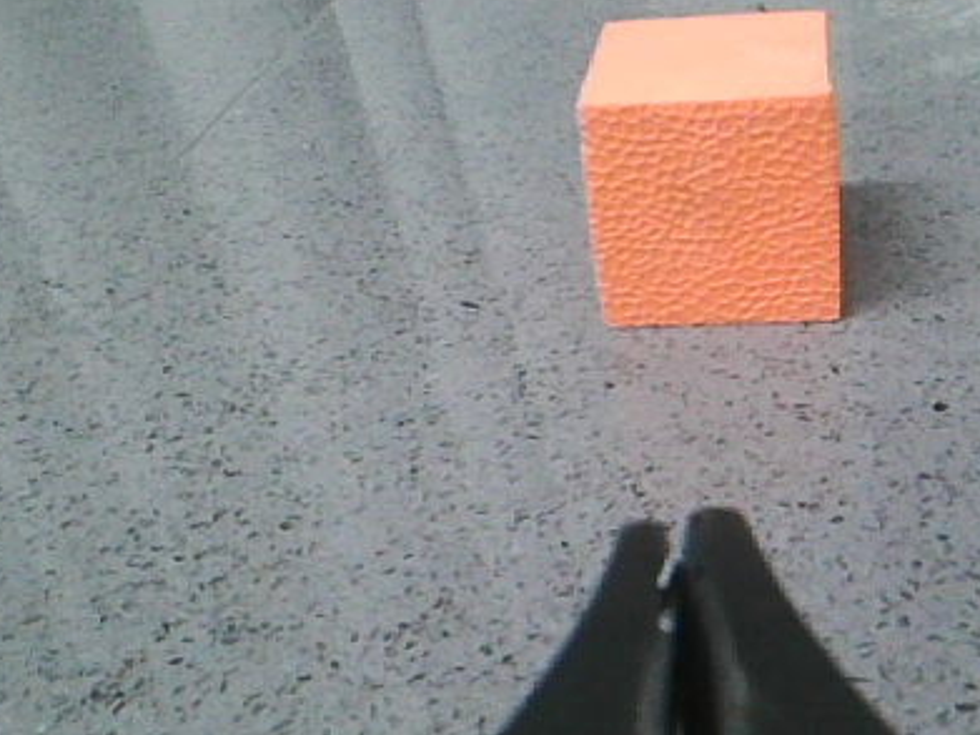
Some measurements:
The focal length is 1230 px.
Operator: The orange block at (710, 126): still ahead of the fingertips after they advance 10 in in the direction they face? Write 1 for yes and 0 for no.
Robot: 0
